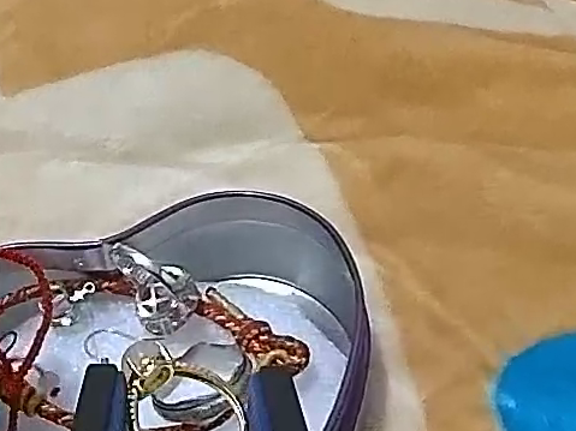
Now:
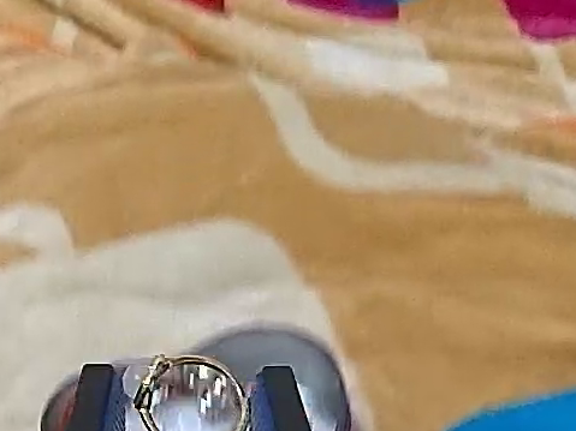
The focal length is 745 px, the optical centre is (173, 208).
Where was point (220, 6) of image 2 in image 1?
out of view
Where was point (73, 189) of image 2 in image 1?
[6, 19]
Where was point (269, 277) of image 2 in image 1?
[254, 130]
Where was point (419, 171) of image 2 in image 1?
[455, 1]
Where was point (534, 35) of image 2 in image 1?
out of view
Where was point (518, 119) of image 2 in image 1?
out of view
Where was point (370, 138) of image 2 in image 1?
out of view
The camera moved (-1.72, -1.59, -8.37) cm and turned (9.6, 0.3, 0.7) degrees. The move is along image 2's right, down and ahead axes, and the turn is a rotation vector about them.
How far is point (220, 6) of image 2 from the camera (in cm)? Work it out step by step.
Match in image 1: out of view, so can't triangulate
Estimated depth ~ 67.8 cm
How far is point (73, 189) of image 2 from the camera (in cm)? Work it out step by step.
Match in image 1: (6, 19)
Lens distortion: too large to triangulate
Estimated depth ~ 36.5 cm
